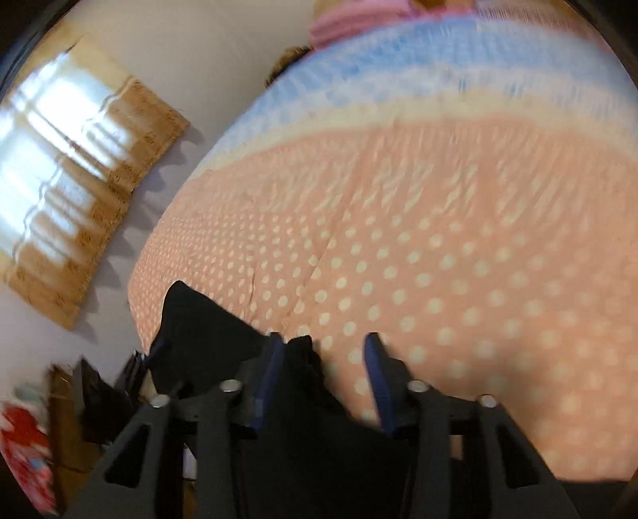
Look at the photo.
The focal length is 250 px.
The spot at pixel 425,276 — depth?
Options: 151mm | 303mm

151mm

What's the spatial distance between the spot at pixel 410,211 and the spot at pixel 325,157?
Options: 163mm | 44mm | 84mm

163mm

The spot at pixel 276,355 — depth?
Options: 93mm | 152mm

93mm

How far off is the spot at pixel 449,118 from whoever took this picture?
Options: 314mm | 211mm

211mm

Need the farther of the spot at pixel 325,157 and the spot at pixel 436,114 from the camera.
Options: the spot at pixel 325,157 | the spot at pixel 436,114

the spot at pixel 325,157

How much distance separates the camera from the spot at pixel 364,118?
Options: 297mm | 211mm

297mm

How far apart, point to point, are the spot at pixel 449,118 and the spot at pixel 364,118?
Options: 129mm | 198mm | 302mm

129mm

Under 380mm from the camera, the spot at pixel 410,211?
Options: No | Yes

Yes

